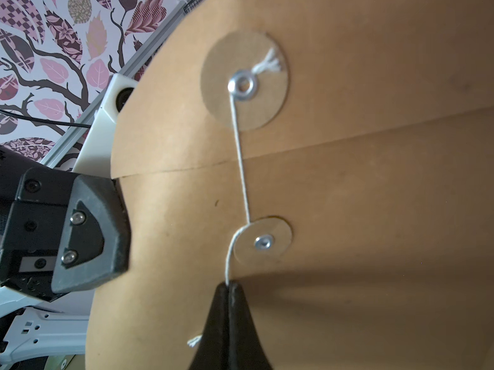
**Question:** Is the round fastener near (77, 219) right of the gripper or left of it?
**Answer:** left

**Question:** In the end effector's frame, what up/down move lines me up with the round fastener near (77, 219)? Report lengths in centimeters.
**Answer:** up: 2.0cm

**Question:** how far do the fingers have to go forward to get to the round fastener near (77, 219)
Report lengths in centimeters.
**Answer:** ~2.4cm

